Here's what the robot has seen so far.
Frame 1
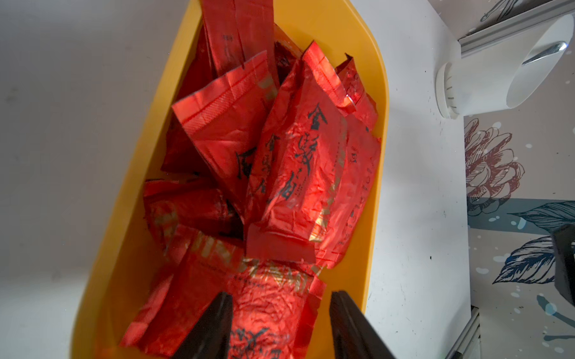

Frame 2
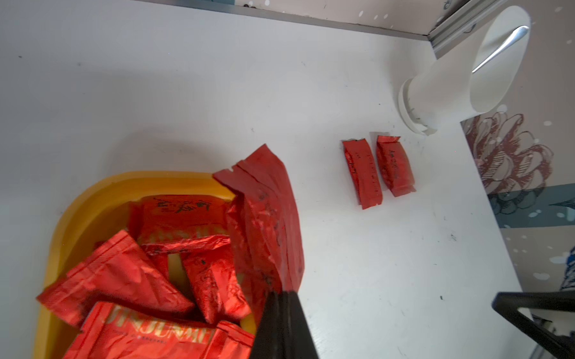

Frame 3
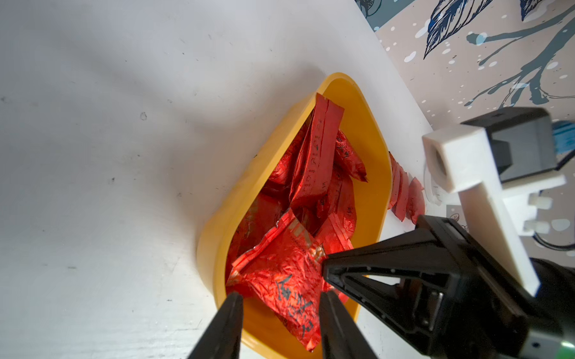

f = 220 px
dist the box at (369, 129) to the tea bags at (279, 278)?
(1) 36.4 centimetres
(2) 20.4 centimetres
2
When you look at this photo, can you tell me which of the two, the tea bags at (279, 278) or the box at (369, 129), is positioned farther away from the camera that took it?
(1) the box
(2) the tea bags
1
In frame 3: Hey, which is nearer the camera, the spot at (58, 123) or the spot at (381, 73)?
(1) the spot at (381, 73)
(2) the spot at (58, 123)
2
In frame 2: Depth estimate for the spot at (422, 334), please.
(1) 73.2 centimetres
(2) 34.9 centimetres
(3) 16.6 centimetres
2
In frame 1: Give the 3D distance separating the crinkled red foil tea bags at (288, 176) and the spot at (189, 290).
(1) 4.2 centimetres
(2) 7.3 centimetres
2
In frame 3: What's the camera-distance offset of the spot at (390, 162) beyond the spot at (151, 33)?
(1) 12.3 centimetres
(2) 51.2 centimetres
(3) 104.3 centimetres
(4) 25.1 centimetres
1
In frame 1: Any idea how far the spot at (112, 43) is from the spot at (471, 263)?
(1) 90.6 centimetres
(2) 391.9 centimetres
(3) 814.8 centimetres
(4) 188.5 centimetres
1
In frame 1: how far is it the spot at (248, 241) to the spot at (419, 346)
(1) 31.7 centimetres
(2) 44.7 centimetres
2
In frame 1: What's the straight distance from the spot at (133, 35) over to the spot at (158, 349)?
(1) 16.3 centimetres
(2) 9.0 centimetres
1
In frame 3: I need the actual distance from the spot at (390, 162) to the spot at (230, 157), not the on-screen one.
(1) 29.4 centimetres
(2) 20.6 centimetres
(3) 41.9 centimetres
2
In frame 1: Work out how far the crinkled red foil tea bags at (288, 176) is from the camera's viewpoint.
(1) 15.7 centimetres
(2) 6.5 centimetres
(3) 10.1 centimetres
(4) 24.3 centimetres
3
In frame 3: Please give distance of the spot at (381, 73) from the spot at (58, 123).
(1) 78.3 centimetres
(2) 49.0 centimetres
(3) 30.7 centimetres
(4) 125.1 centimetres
2
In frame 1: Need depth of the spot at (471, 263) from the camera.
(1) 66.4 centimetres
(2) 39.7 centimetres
1
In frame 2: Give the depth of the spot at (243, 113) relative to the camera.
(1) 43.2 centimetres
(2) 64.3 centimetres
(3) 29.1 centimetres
3
